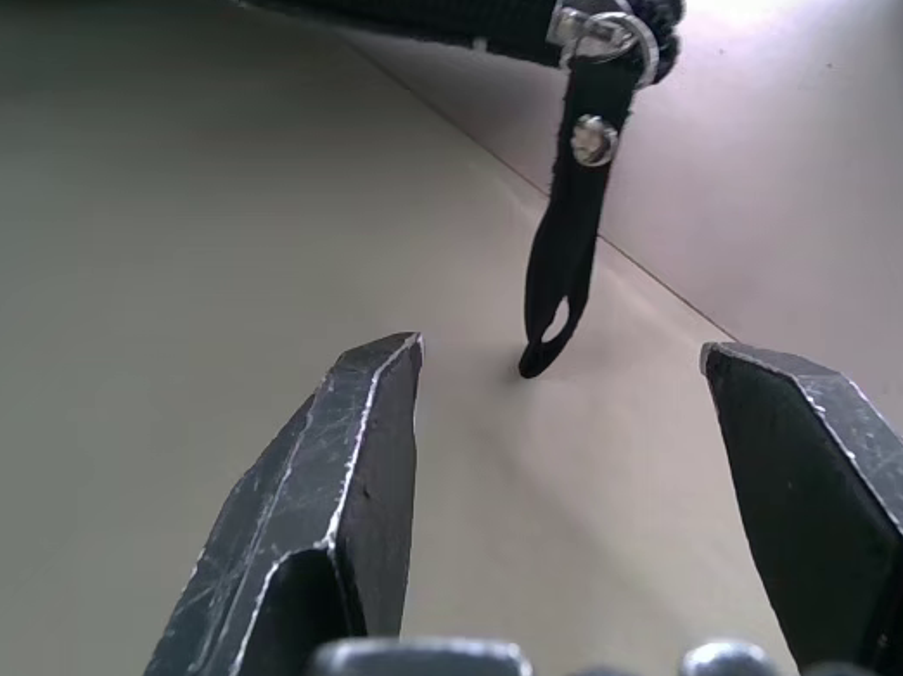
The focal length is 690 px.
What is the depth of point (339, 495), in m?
0.061
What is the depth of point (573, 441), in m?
0.121
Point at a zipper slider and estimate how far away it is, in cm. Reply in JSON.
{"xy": [595, 25], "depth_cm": 11.1}
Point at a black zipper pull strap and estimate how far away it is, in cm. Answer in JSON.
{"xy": [602, 85], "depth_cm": 11.1}
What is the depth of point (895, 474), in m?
0.063
